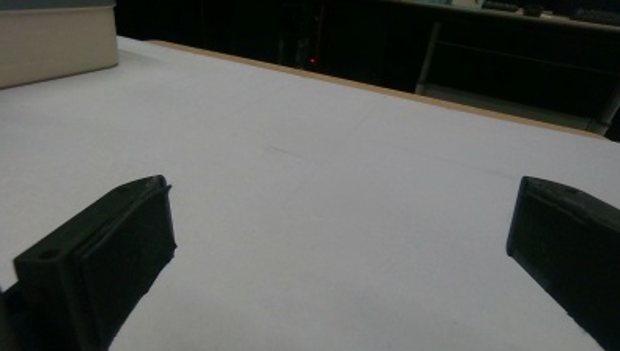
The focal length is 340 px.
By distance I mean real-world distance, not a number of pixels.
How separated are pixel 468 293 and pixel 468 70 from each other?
1786 mm

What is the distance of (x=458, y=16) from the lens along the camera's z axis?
1.42 m

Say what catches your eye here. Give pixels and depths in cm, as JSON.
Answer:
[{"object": "basket", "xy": [44, 35], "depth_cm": 35.1}]

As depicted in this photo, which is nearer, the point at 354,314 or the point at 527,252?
the point at 527,252

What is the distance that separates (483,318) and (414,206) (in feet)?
0.29

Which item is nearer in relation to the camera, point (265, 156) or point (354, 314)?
point (354, 314)

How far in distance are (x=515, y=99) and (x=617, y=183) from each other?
163.9 cm

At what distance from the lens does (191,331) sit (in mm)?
142

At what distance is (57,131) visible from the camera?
27.9cm

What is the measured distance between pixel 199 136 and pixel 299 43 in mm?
1639

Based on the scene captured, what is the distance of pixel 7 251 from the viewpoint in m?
0.17

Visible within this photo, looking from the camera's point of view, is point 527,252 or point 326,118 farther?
point 326,118

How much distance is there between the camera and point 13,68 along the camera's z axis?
1.115 ft

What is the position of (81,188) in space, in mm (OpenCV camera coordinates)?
(-147, 8, 218)

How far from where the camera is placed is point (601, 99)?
1.60m

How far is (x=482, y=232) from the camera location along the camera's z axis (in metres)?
0.22

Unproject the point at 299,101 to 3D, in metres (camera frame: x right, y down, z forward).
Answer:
(-0.012, -0.085, 0.394)

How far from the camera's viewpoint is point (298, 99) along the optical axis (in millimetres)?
397
